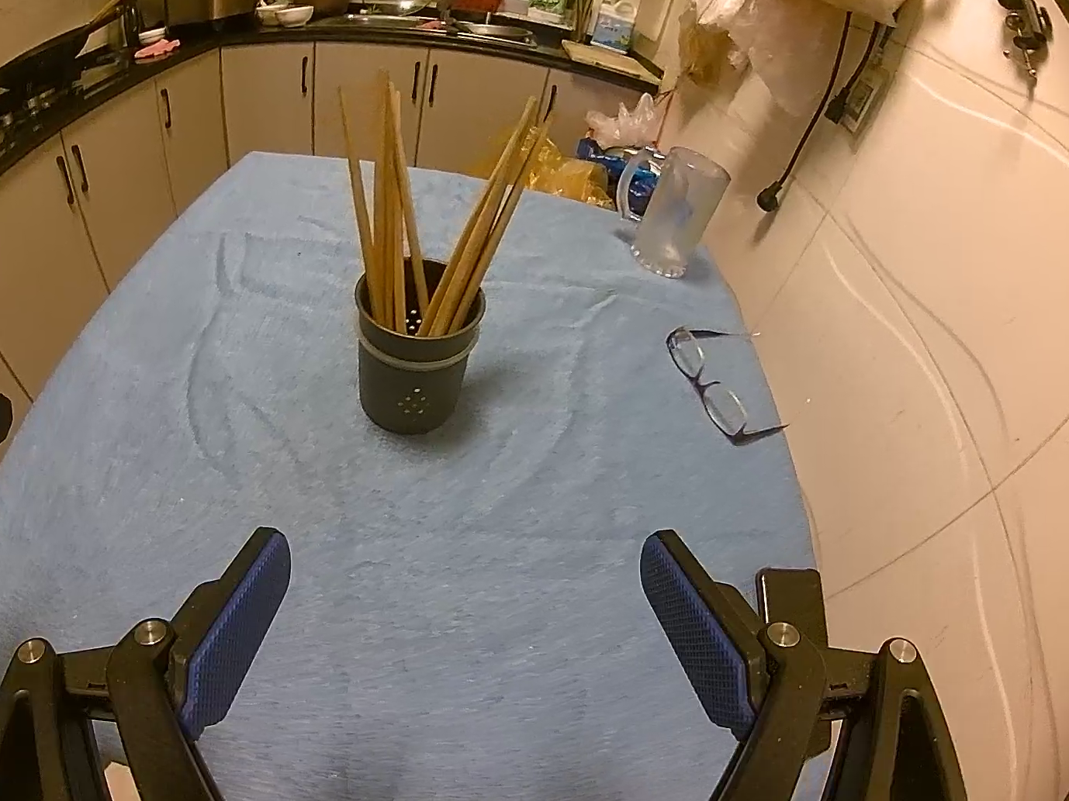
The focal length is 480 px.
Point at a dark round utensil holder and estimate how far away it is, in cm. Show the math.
Pixel: (411, 378)
Endpoints: (358, 352), (466, 364)
Size in the image = sqrt((466 - 358)^2 + (364 - 352)^2) = 109 px
Real size: about 7.1 cm
Distance = focal length * real size / size in the image = 480 * 7.1 / 109 = 31.3 cm
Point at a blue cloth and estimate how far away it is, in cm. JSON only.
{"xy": [467, 671], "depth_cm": 25.4}
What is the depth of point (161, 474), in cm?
29.5
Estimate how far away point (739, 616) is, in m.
0.073
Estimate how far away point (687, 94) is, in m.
0.938
